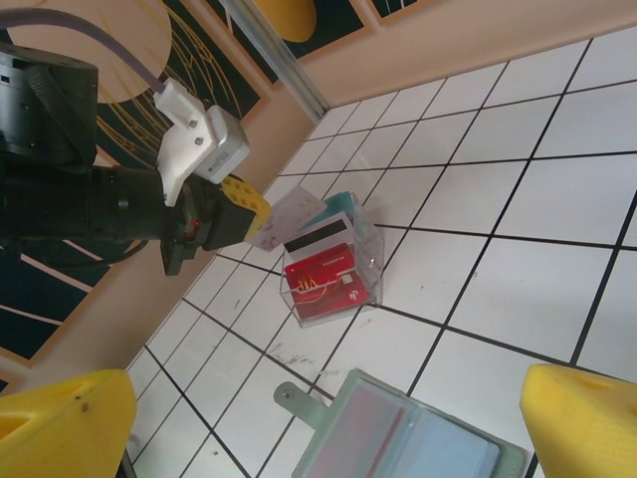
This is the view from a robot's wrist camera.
Estimate the true distance between the pale card located at (284, 216) and the point at (422, 90).
Just about 378 millimeters.
How far into the scene is the pale card located at (284, 216), counting from the camera?
Close to 415 millimeters.
Looking at this photo, is the point at (422, 90) or the point at (191, 454) farther from where the picture was taken?
The point at (422, 90) is farther.
Who's farther from the camera here, the point at (419, 403) or the point at (306, 23)?
I think the point at (306, 23).
